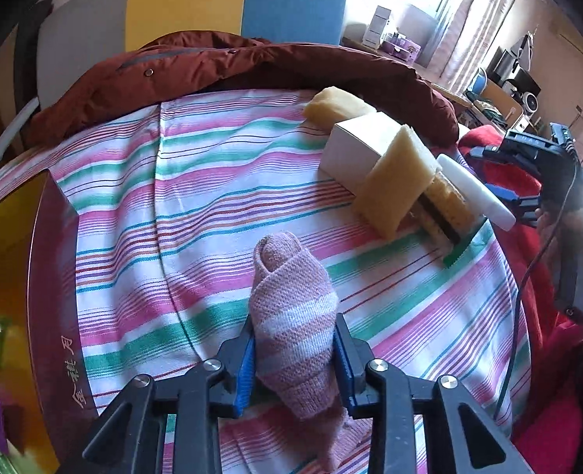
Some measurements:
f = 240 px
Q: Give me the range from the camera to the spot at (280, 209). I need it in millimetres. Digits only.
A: 182
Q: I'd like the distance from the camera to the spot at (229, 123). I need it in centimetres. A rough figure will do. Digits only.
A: 24
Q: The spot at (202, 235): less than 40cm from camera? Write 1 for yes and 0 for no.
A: 1
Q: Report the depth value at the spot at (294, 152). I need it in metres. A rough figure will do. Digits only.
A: 0.23
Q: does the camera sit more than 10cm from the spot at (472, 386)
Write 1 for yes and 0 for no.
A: 1
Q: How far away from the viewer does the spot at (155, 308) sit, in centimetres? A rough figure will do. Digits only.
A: 12
